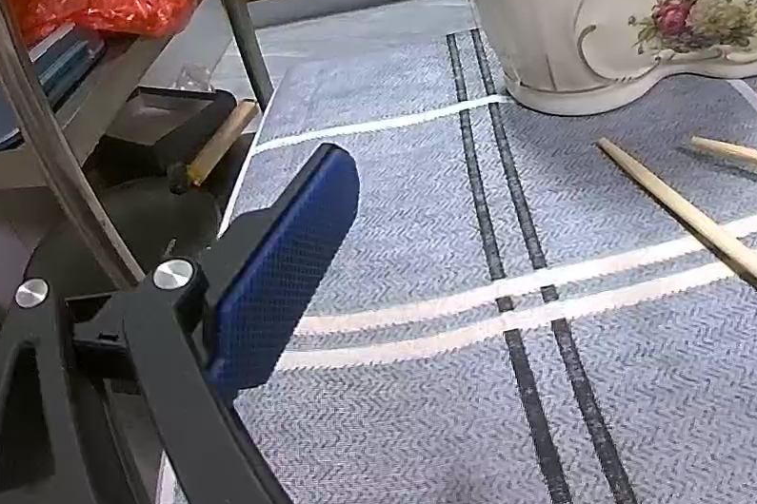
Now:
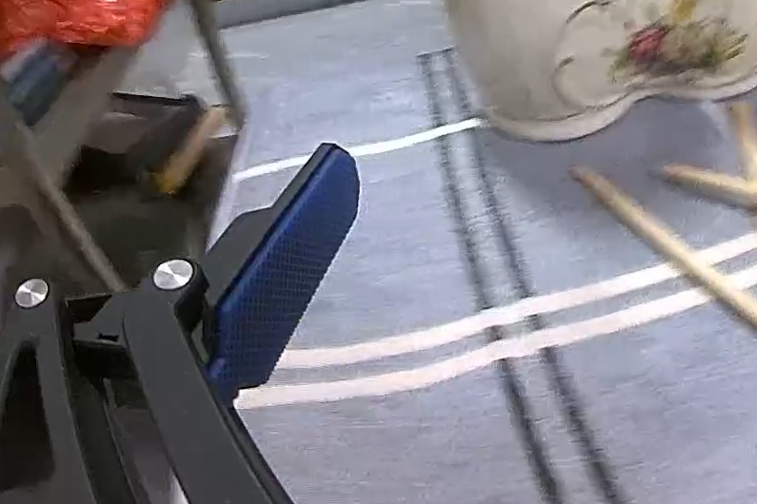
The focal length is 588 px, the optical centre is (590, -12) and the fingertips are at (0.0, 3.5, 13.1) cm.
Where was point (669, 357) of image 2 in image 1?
[688, 332]
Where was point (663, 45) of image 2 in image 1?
[691, 15]
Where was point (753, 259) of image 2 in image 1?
out of view
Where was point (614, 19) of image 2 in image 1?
out of view
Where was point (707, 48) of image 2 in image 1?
[736, 19]
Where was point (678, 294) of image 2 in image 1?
[701, 268]
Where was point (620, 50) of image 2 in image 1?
[646, 20]
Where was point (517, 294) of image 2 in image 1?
[532, 264]
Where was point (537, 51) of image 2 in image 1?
[560, 17]
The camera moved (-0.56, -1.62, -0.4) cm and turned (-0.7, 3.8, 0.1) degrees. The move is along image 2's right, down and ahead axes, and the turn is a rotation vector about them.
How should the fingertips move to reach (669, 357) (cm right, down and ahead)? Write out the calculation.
Match in image 1: (688, 332)
Lens distortion: too large to triangulate
Depth ~ 15.7 cm
Right of the camera ~ 2.5 cm
Down from the camera ~ 11.6 cm
Offset = (right, down, depth) - fingertips = (2.5, 11.6, 15.7) - (0.0, 3.5, 13.1) = (2.5, 8.1, 2.6) cm
Between the fingers? no
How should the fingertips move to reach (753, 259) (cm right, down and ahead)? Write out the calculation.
Match in image 1: out of view, so can't triangulate
Depth ~ 19.3 cm
Right of the camera ~ 6.0 cm
Down from the camera ~ 9.9 cm
Offset = (right, down, depth) - fingertips = (6.0, 9.9, 19.3) - (0.0, 3.5, 13.1) = (6.0, 6.4, 6.2) cm
Between the fingers? no
